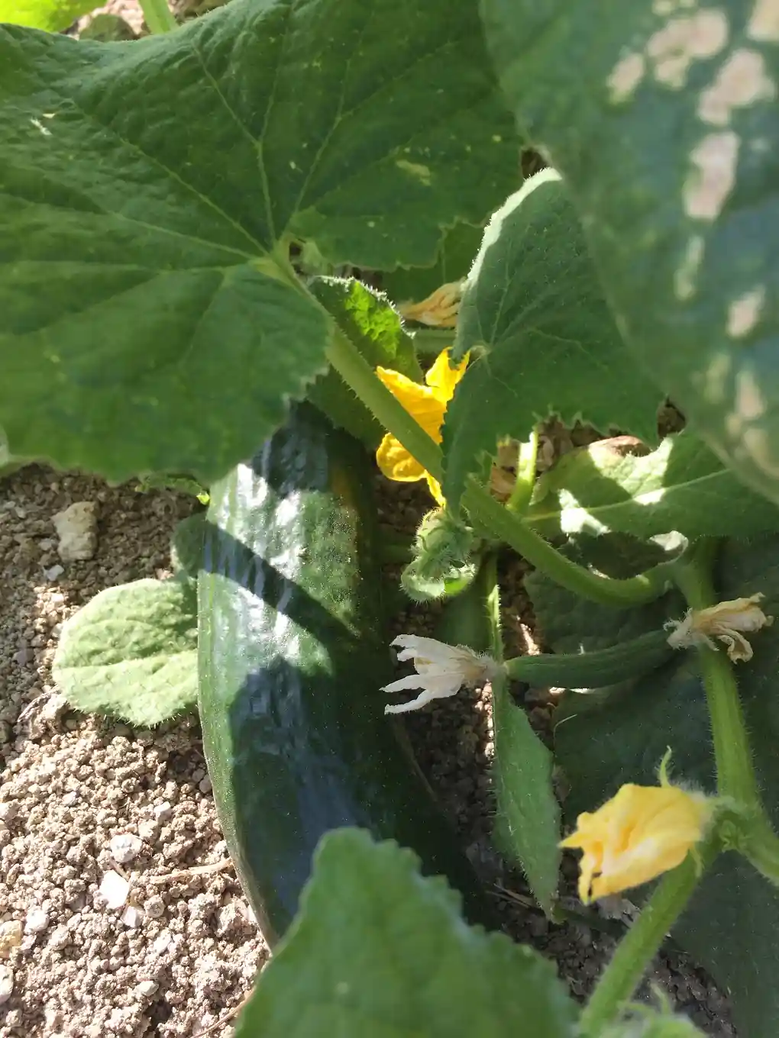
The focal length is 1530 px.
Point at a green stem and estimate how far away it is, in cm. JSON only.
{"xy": [721, 688], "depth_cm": 37.6}
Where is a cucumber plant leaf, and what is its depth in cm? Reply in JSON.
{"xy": [537, 337], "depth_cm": 35.3}
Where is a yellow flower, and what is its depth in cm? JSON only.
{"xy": [424, 414], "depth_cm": 39.4}
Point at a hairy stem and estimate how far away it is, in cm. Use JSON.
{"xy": [479, 494], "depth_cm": 37.4}
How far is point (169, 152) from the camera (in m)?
0.338
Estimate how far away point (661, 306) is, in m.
0.258
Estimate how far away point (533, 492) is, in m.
0.449
